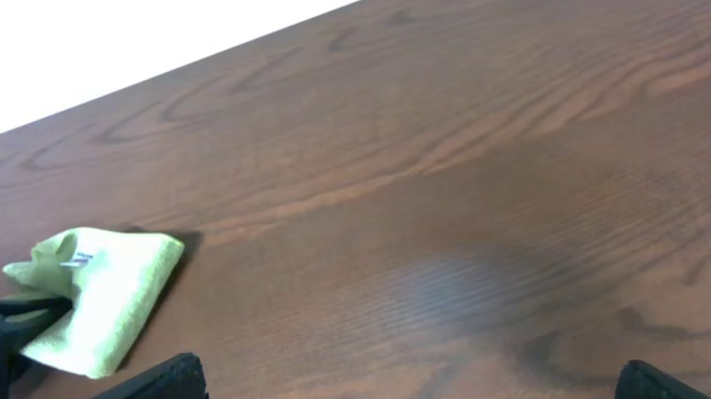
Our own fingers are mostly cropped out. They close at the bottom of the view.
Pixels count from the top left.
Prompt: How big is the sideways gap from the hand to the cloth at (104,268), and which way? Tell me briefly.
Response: Roughly 27.3 centimetres to the left for the cloth.

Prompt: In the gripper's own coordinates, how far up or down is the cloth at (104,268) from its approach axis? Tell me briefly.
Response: You'd move 11.4 centimetres down.

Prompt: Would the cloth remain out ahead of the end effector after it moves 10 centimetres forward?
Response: yes

